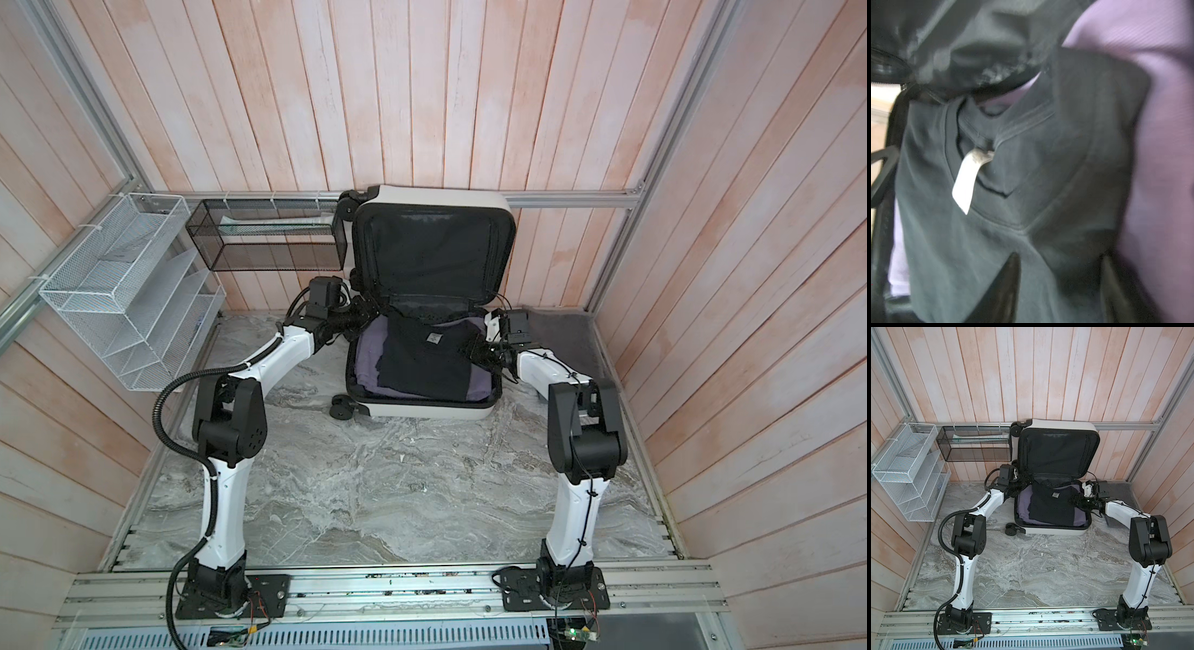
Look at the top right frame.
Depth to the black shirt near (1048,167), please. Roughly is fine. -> Approximately 10 centimeters.
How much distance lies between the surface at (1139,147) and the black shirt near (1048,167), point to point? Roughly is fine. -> It comes to 5 centimeters.
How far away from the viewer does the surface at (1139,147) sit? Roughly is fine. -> The depth is 7 centimeters.
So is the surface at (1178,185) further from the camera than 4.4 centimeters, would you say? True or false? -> True.
